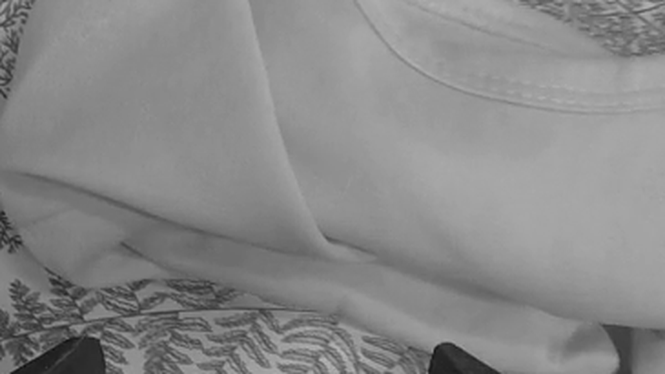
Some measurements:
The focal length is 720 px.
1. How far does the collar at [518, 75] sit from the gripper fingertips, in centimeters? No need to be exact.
9 centimeters.
